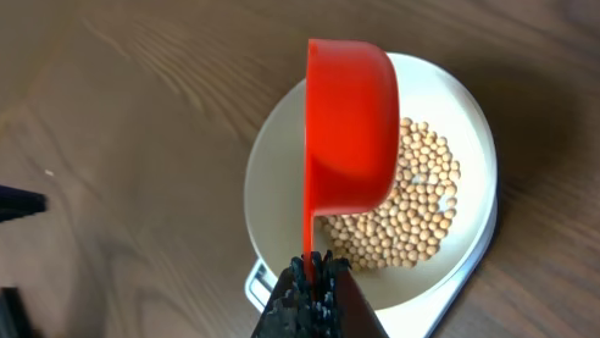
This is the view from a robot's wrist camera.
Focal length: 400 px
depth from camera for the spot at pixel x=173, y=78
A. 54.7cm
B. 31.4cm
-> A
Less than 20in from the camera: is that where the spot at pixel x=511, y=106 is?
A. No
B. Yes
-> B
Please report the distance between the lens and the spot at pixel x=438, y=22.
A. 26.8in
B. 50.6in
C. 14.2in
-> C
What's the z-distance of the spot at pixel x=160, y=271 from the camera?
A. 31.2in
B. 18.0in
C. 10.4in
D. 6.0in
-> B
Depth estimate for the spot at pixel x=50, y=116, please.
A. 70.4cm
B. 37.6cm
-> A
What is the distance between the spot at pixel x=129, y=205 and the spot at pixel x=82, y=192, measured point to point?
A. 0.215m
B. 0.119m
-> B
